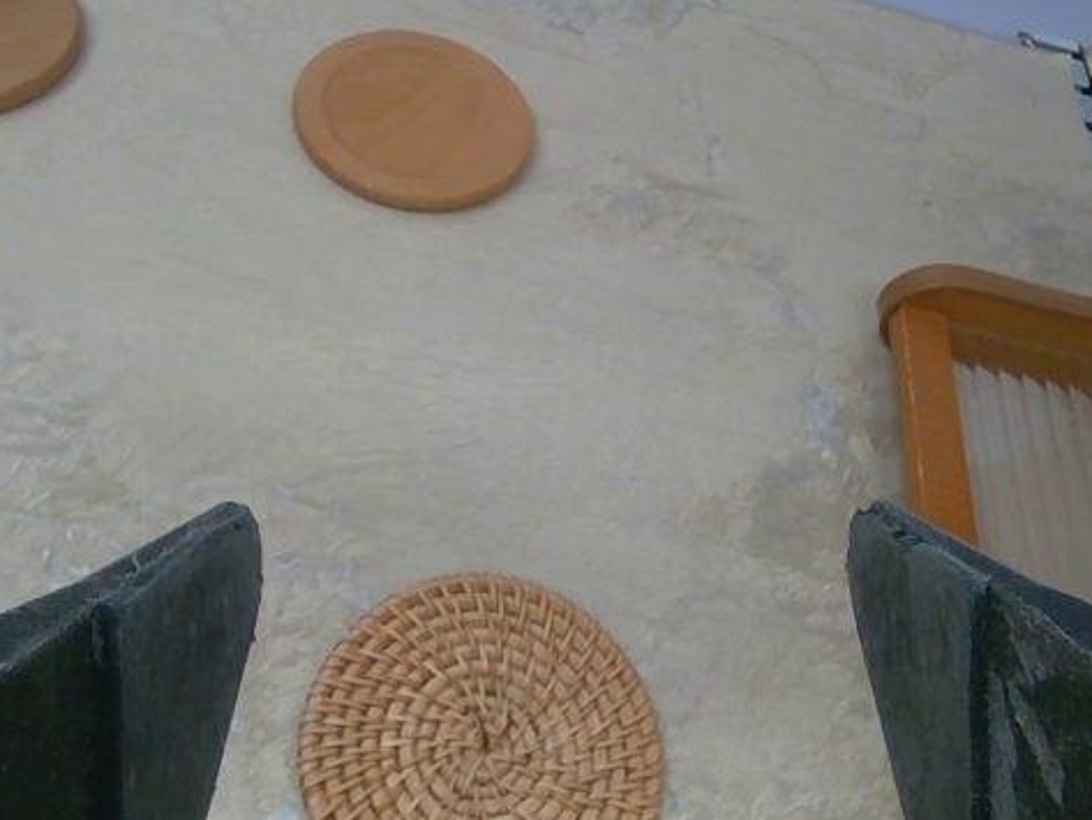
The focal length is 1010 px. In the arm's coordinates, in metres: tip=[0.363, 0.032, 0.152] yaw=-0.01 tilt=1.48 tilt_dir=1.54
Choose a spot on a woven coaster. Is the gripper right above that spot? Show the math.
Woven coaster: pixel (481, 733)
Going straight down, the gripper lands at: (444, 761)
Error right in the image ≈ 0.010 m
Error up in the image ≈ 0.008 m
Image right, in the arm's axes = (cos(yaw), sin(yaw)) = (cos(-0.01), sin(-0.01)) = (1.000, -0.010)
Image up, in the arm's axes = (-sin(yaw), cos(yaw)) = (0.010, 1.000)
Move = error right × image right + error up × image up = 0.010 × (1.000, -0.010) + 0.008 × (0.010, 1.000) = (0.010, 0.008) m
Goal = tip + move = (0.363, 0.032) + (0.010, 0.008) = (0.373, 0.040) m
Length of the move = √(0.010² + 0.008²) = 0.013 m
Lined up (within 0.02 m)? 0.013 < 0.02, so yes
